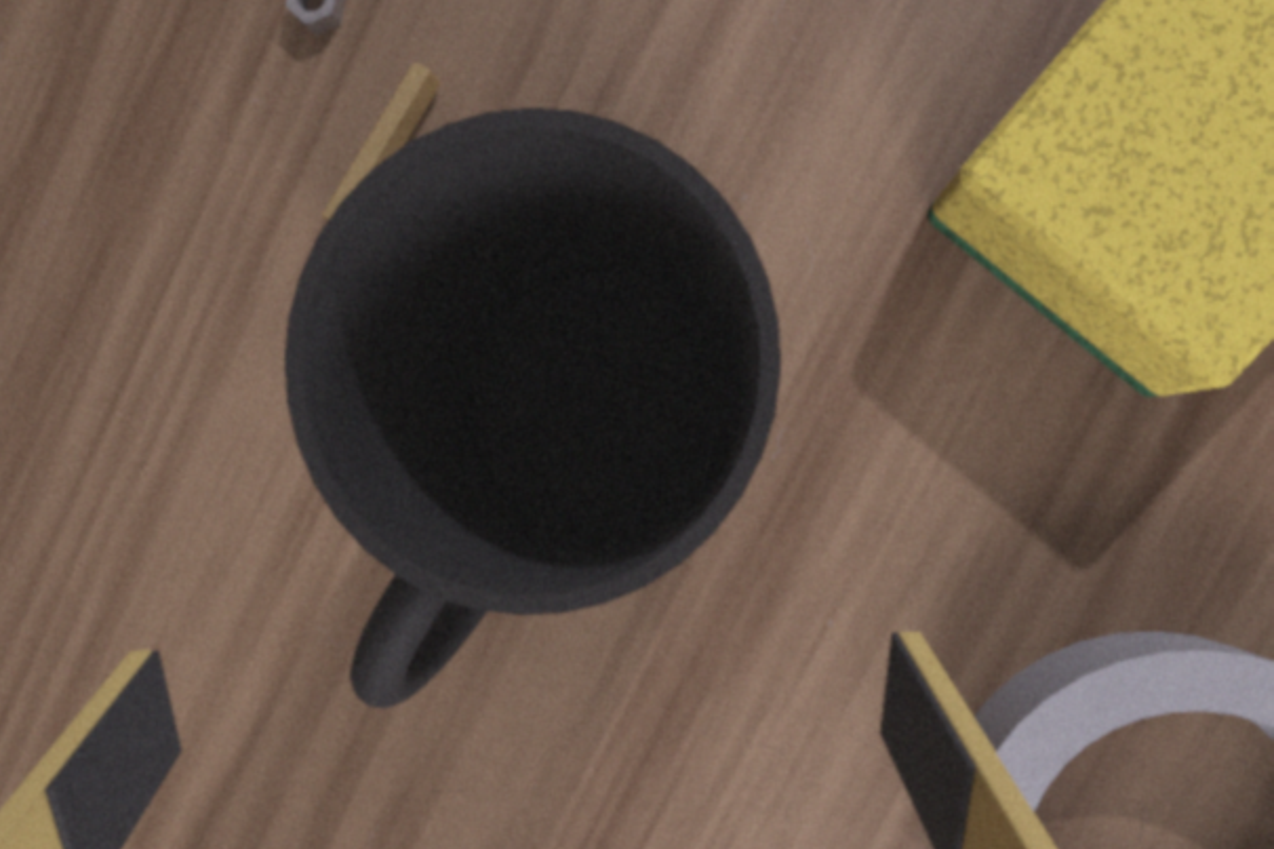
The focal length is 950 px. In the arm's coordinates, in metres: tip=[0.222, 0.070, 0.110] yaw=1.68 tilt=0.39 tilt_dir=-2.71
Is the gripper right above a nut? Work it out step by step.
Nut: pixel (321, 15)
Going straight down, the gripper lands at: (611, 591)
Offset right in the picture ≈ -0.072 m
Offset up in the picture ≈ 0.154 m
Picture right, in the arm's axes = (cos(yaw), sin(yaw)) = (cos(1.68), sin(1.68)) = (-0.109, 0.994)
Picture up, in the arm's axes = (-sin(yaw), cos(yaw)) = (-0.994, -0.109)
Move = offset right × picture right + offset up × picture up = -0.072 × (-0.109, 0.994) + 0.154 × (-0.994, -0.109) = (-0.145, -0.088) m
Goal = tip + move = (0.222, 0.070) + (-0.145, -0.088) = (0.077, -0.018) m
Distance to move = √((-0.145)² + (-0.088)²) = 0.170 m
Lined up (within 0.02 m)? 0.170 ≥ 0.02, so no
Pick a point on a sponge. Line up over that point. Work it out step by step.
Sponge: pixel (1140, 188)
Going straight down, the gripper lands at: (611, 591)
Offset right in the picture ≈ 0.118 m
Offset up in the picture ≈ 0.090 m
Picture right, in the arm's axes = (cos(yaw), sin(yaw)) = (cos(1.68), sin(1.68)) = (-0.109, 0.994)
Picture up, in the arm's axes = (-sin(yaw), cos(yaw)) = (-0.994, -0.109)
Move = offset right × picture right + offset up × picture up = 0.118 × (-0.109, 0.994) + 0.090 × (-0.994, -0.109) = (-0.102, 0.107) m
Goal = tip + move = (0.222, 0.070) + (-0.102, 0.107) = (0.120, 0.177) m
Distance to move = √((-0.102)² + 0.107²) = 0.148 m
Lined up to begin with (within 0.02 m)? 0.148 ≥ 0.02, so no
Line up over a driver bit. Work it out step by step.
Driver bit: pixel (390, 129)
Going straight down, the gripper lands at: (611, 591)
Offset right in the picture ≈ -0.053 m
Offset up in the picture ≈ 0.123 m
Picture right, in the arm's axes = (cos(yaw), sin(yaw)) = (cos(1.68), sin(1.68)) = (-0.109, 0.994)
Picture up, in the arm's axes = (-sin(yaw), cos(yaw)) = (-0.994, -0.109)
Move = offset right × picture right + offset up × picture up = -0.053 × (-0.109, 0.994) + 0.123 × (-0.994, -0.109) = (-0.116, -0.066) m
Goal = tip + move = (0.222, 0.070) + (-0.116, -0.066) = (0.106, 0.004) m
Distance to move = √((-0.116)² + (-0.066)²) = 0.133 m
Lined up to begin with (within 0.02 m)? 0.133 ≥ 0.02, so no
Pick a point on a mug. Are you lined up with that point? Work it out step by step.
Mug: pixel (525, 376)
Going straight down, the gripper lands at: (611, 591)
Offset right in the picture ≈ -0.021 m
Offset up in the picture ≈ 0.058 m
Picture right, in the arm's axes = (cos(yaw), sin(yaw)) = (cos(1.68), sin(1.68)) = (-0.109, 0.994)
Picture up, in the arm's axes = (-sin(yaw), cos(yaw)) = (-0.994, -0.109)
Move = offset right × picture right + offset up × picture up = -0.021 × (-0.109, 0.994) + 0.058 × (-0.994, -0.109) = (-0.055, -0.027) m
Goal = tip + move = (0.222, 0.070) + (-0.055, -0.027) = (0.167, 0.043) m
Distance to move = √((-0.055)² + (-0.027)²) = 0.061 m
Lined up (within 0.02 m)? 0.061 ≥ 0.02, so no
